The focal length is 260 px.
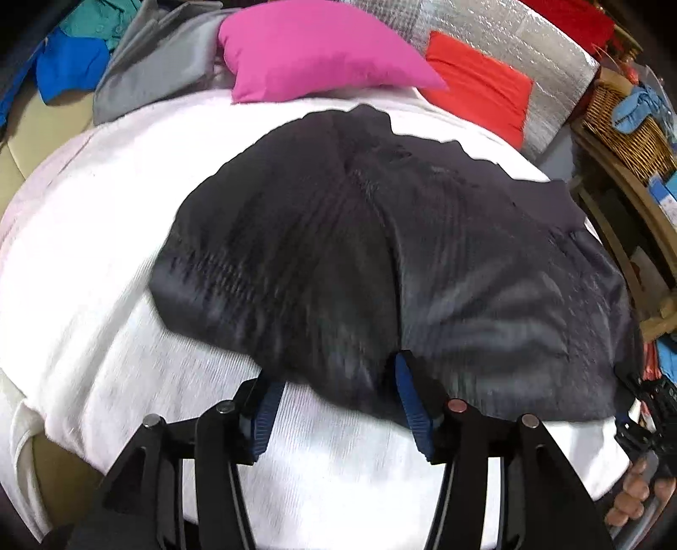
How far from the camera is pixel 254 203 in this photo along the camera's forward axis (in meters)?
0.139

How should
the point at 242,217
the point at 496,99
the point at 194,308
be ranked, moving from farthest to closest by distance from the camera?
the point at 496,99
the point at 242,217
the point at 194,308

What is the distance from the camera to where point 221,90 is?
0.338 metres

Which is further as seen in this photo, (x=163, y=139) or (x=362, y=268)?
(x=163, y=139)

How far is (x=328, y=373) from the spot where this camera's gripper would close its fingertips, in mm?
18

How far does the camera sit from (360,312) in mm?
125

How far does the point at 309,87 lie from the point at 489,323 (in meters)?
0.405

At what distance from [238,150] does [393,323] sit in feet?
0.806

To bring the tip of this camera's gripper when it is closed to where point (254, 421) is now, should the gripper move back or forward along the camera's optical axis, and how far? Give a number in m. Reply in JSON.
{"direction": "back", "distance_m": 0.059}

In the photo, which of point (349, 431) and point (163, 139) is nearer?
point (349, 431)

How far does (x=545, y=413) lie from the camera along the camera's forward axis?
0.389 feet

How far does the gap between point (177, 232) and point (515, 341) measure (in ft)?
0.679

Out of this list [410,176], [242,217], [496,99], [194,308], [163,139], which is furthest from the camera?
[496,99]

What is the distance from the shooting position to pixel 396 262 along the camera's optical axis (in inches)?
5.70

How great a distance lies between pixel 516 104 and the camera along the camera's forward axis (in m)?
0.534

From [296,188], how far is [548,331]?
197 millimetres

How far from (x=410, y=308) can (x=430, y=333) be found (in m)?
0.018

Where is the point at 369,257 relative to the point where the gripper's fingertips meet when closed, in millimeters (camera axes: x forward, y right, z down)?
(12, 17, -54)

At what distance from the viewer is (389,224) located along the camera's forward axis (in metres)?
0.157

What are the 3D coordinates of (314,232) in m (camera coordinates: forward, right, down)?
(0.140, -0.013, -0.032)

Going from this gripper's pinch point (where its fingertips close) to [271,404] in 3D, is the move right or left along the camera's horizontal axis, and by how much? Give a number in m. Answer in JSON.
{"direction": "left", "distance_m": 0.025}

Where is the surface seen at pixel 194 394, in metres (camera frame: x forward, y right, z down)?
(0.125, -0.083, 0.059)

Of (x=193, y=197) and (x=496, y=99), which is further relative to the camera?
(x=496, y=99)

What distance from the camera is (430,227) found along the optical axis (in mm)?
159

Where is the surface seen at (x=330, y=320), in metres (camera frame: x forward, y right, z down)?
(0.119, -0.004, 0.013)

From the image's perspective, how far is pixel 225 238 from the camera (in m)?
0.123

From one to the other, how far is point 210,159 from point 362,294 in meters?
0.223
